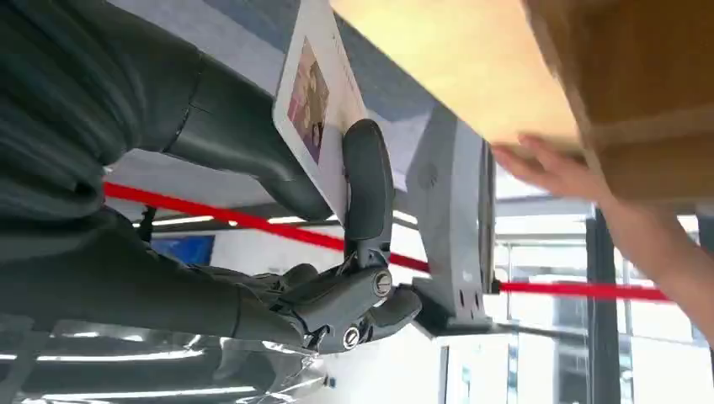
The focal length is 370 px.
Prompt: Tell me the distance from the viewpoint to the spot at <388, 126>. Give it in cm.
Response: 226.2 centimeters.

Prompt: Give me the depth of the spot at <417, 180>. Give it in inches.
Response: 54.6 inches.

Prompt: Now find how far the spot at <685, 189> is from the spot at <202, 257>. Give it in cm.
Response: 518.3 centimeters.

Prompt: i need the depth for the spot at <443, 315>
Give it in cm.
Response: 112.1 centimeters.

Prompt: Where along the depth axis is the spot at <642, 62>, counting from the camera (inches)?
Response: 4.7 inches.

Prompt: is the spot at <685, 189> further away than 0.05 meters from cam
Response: Yes.

